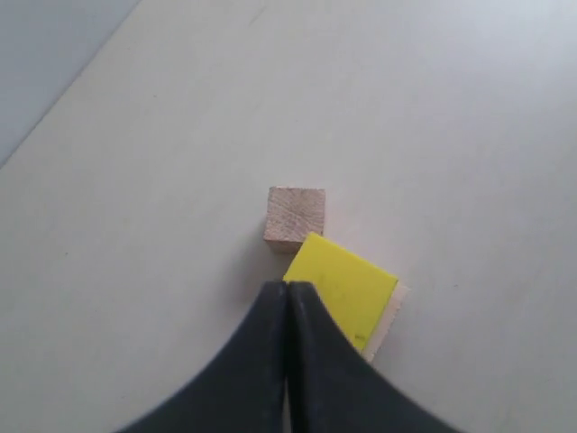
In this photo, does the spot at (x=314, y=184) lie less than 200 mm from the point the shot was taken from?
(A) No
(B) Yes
A

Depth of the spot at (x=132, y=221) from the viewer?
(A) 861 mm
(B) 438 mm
B

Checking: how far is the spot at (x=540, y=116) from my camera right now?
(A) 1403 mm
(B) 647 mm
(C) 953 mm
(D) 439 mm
D

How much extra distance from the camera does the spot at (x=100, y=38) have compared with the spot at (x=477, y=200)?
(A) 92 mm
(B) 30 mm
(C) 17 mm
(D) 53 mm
A

